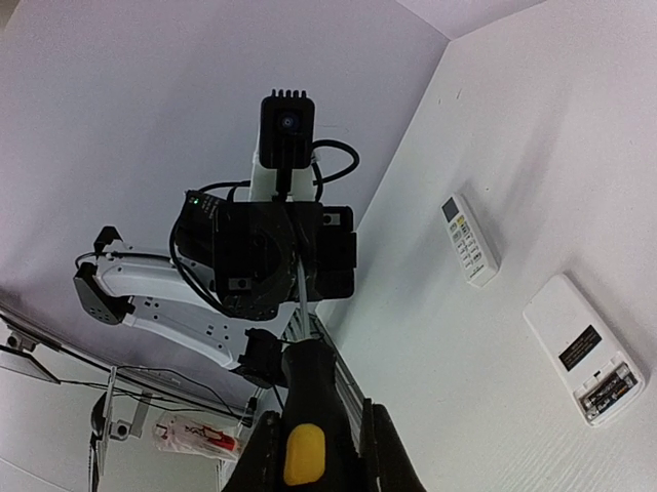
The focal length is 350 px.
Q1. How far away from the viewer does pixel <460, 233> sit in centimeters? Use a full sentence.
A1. The distance from the camera to pixel <460, 233> is 40.4 centimeters.

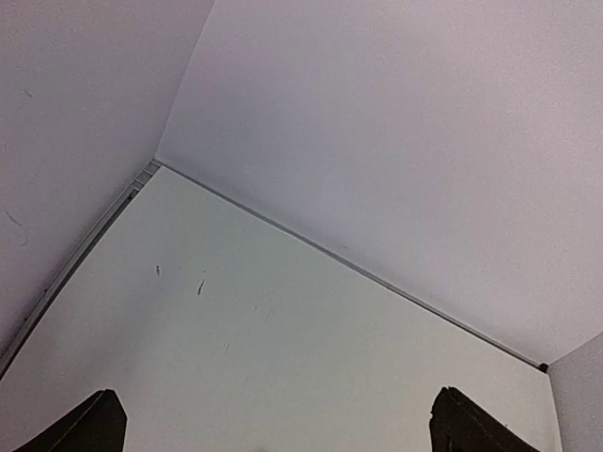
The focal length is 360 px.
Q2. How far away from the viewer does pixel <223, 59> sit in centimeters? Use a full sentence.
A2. The distance from the camera to pixel <223, 59> is 46.1 centimeters.

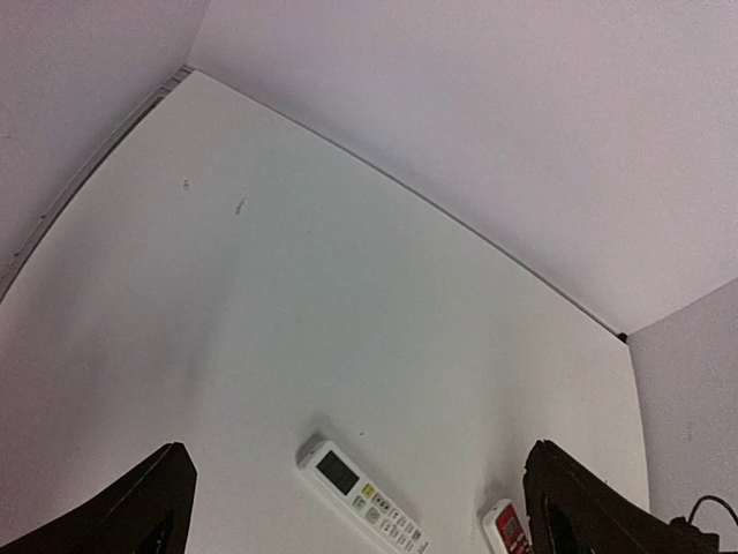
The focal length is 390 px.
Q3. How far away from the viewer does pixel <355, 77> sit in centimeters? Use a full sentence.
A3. The distance from the camera to pixel <355, 77> is 47.0 centimeters.

